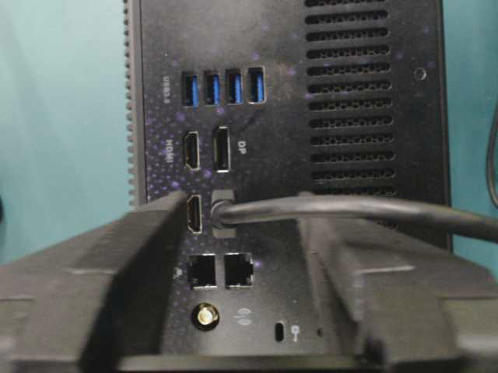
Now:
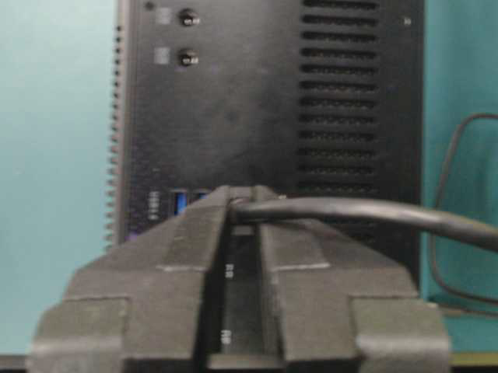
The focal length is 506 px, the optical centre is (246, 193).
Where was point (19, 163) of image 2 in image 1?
[85, 117]
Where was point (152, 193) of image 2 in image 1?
[164, 79]
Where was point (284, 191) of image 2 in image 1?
[294, 63]
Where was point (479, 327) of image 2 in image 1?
out of view
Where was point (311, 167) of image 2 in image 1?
[322, 37]
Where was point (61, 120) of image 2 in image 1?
[120, 73]
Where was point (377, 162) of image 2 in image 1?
[391, 22]
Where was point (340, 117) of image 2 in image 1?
out of view
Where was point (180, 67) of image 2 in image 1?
out of view
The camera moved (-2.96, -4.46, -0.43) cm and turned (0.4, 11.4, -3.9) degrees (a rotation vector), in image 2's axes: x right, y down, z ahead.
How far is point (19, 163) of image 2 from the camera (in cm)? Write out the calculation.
In image 1: (85, 117)
Lens distortion: small
Without the rotation = (85, 117) rotated by (-0.4, -11.4, 3.9) degrees = (-29, 99)
Parallax in y = 99 − 163 = -64 px
Pixels from centre = 99 − 193 = -94 px
Depth = (focal length × move down − pixels from centre × move ahead) ÷ parallax = (506 × (-4.46) − (-94) × (-0.43)) ÷ (-64) = (-2256.76 − 40.42) ÷ (-64) = -2297.18 ÷ (-64) = 35.9 cm
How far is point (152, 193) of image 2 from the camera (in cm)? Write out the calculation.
In image 1: (164, 79)
Lens distortion: small
Without the rotation = (164, 79) rotated by (-0.4, -11.4, 3.9) degrees = (65, 68)
Parallax in y = 68 − 193 = -125 px
Pixels from centre = 68 − 193 = -125 px
Depth = (focal length × move down − pixels from centre × move ahead) ÷ parallax = (506 × (-4.46) − (-125) × (-0.43)) ÷ (-125) = (-2256.76 − 53.75) ÷ (-125) = -2310.51 ÷ (-125) = 18.5 cm
